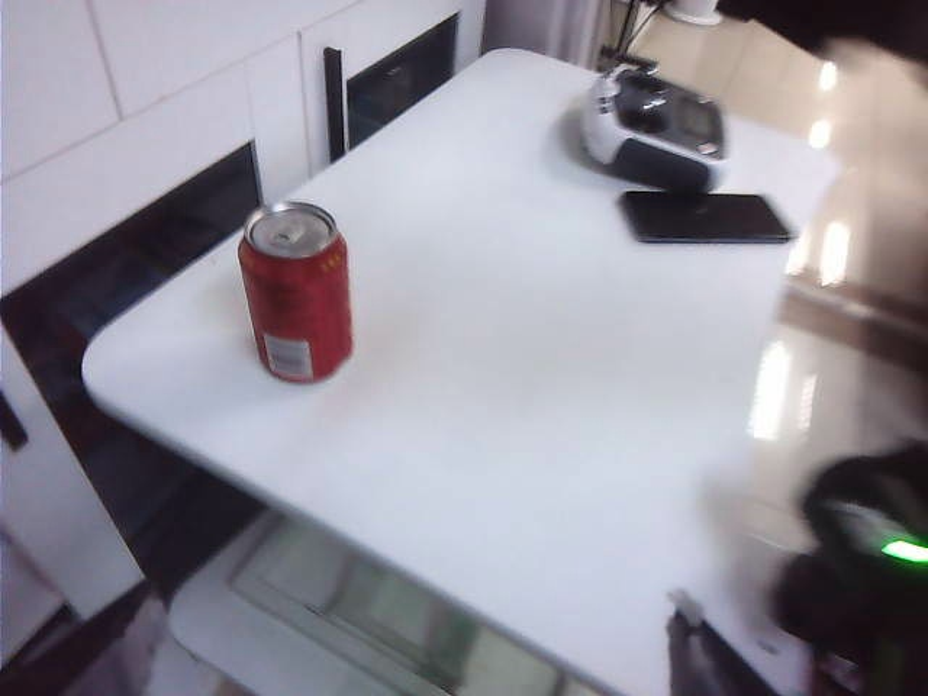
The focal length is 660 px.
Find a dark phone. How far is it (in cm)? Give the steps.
Location: (705, 216)
Opposite edges: (625, 217), (780, 218)
Apparent size = sqrt((780 - 625)^2 + (218 - 217)^2) = 155 px
Actual size ≈ 15.5 cm
Distance from the camera = focal length * actual size / apparent size = 660 * 15.5 / 155 = 66.0 cm
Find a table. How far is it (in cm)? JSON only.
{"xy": [550, 392], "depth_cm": 47.5}
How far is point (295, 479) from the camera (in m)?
0.407
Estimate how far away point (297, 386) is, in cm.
45.5
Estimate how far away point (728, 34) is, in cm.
299.8
